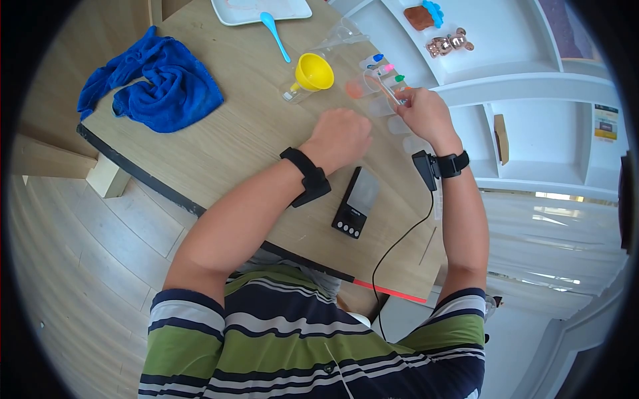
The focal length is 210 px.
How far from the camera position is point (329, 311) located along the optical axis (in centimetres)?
34.2

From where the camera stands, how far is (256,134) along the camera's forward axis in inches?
12.26

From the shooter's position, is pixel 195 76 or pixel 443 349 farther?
pixel 195 76

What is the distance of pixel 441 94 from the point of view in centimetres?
96.7

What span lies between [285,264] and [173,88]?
0.423m

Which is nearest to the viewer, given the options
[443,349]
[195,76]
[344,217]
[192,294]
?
[192,294]

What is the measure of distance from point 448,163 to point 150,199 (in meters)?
1.069

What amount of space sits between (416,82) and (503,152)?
2.519 ft

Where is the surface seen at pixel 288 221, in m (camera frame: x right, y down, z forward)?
(-0.056, 0.034, 0.346)

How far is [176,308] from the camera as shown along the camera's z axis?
0.149 metres

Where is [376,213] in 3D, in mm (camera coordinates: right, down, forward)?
(129, 27, 470)

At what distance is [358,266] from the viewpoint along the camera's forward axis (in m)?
0.458

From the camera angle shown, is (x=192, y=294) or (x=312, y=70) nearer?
(x=192, y=294)

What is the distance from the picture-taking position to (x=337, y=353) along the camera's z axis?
21.0 cm

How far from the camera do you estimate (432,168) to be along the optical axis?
0.995ft

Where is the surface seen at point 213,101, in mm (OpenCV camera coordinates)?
(-165, -153, 253)

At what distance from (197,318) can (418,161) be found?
37.9 centimetres

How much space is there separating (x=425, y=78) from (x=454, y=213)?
131.9cm

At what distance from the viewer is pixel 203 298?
0.180 metres

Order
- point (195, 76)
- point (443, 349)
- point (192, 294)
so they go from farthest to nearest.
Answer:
point (195, 76)
point (443, 349)
point (192, 294)

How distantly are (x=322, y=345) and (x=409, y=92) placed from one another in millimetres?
425

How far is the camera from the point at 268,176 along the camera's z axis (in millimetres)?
257
